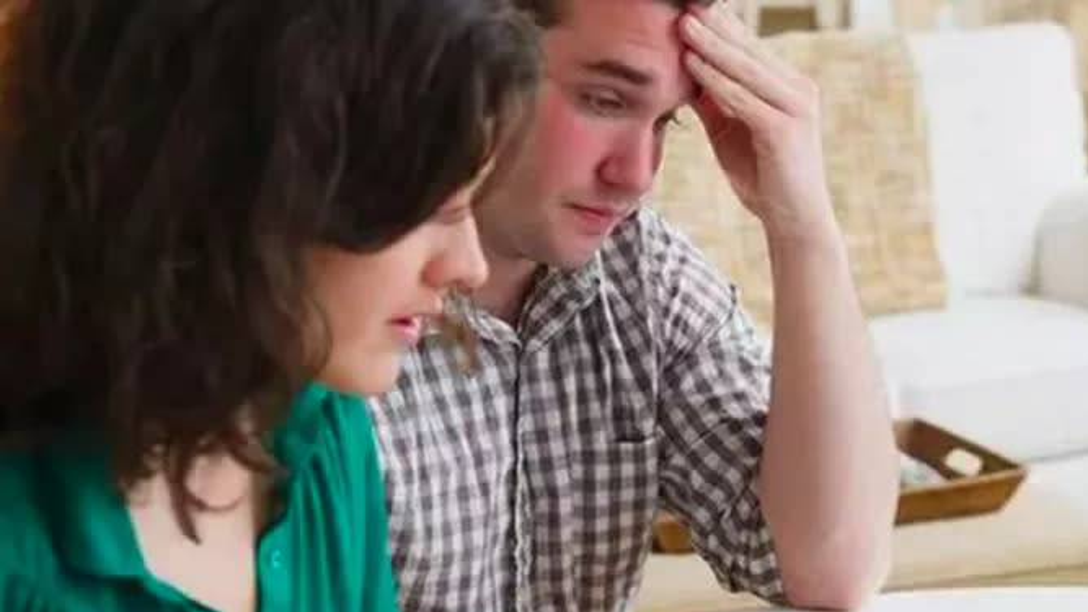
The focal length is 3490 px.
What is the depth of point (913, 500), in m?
3.58
